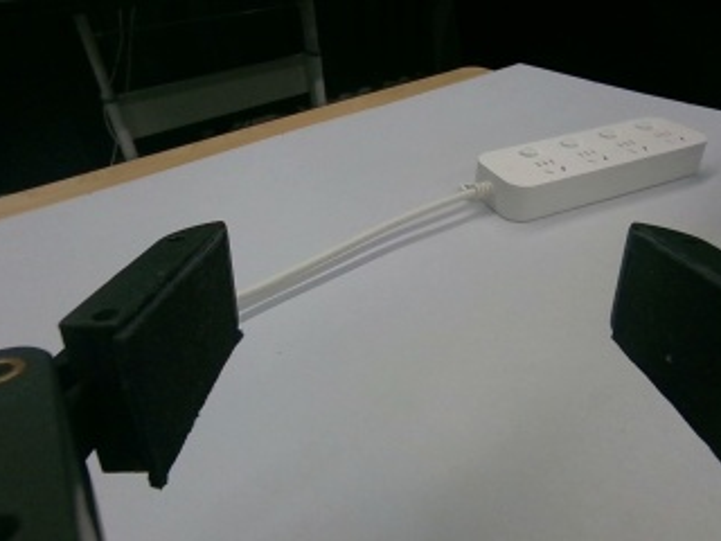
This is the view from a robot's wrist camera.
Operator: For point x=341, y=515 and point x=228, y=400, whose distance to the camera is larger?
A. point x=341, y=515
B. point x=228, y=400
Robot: B
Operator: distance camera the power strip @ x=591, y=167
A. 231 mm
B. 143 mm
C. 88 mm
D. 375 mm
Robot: D
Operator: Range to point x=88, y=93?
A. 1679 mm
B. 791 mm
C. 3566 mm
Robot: A
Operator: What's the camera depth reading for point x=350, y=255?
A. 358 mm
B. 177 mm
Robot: A
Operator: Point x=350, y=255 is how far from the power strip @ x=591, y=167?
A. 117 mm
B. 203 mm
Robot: B
